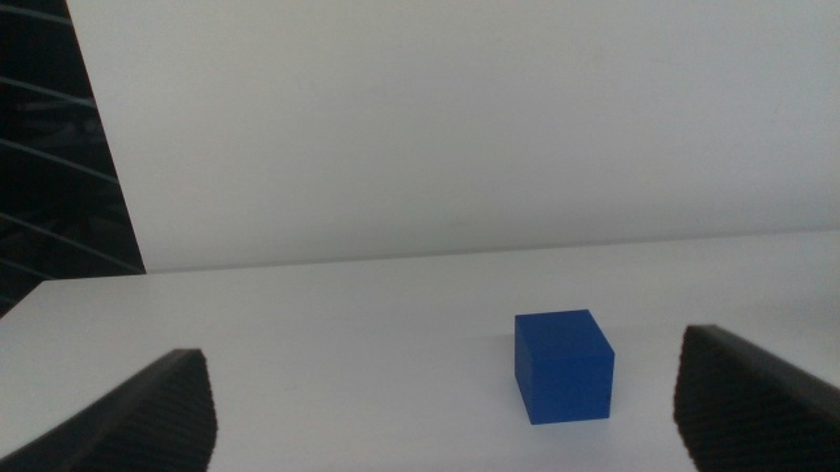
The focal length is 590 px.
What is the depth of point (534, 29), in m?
0.55
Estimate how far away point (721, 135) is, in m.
0.60
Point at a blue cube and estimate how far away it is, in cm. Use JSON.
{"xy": [565, 365], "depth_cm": 35.5}
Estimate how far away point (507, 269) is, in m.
0.56
